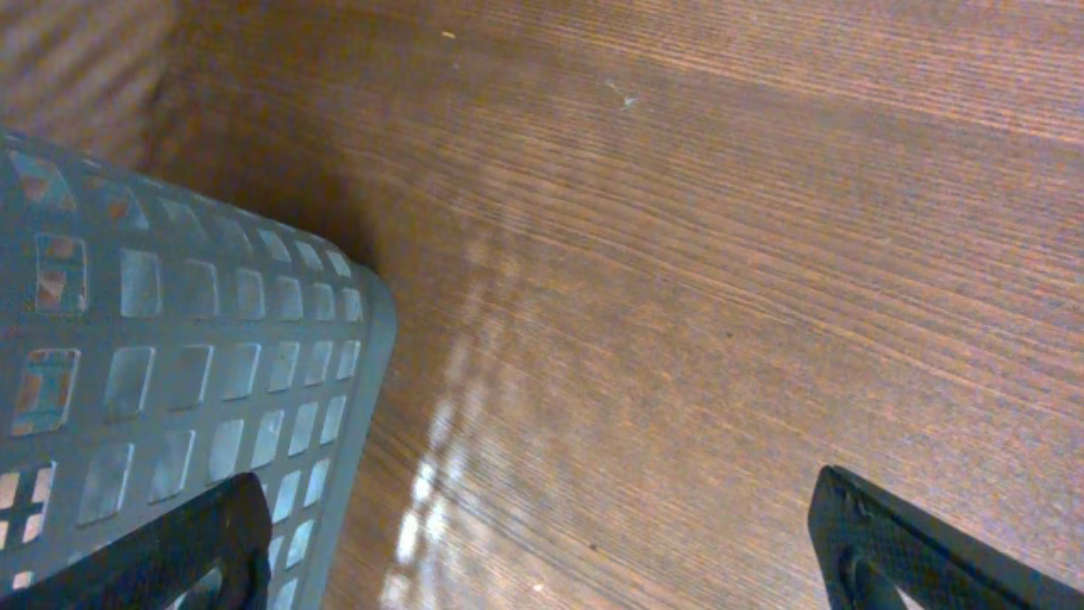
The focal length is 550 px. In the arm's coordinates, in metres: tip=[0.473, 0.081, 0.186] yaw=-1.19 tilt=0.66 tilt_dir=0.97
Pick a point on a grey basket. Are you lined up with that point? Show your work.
Grey basket: at (171, 390)
Where the gripper would land if lowered vertically: (697, 404)
Error right in the image ≈ -0.161 m
Error up in the image ≈ 0.010 m
Image right, in the arm's axes = (cos(yaw), sin(yaw)) = (cos(-1.19), sin(-1.19)) = (0.372, -0.928)
Image up, in the arm's axes = (-sin(yaw), cos(yaw)) = (0.928, 0.372)
Move = error right × image right + error up × image up = -0.161 × (0.372, -0.928) + 0.010 × (0.928, 0.372) = (-0.051, 0.153) m
Target = tip + move = (0.473, 0.081) + (-0.051, 0.153) = (0.422, 0.234) m
Length of the move = √((-0.051)² + 0.153²) = 0.161 m
Lined up (within 0.02 m)? 0.161 ≥ 0.02, so no
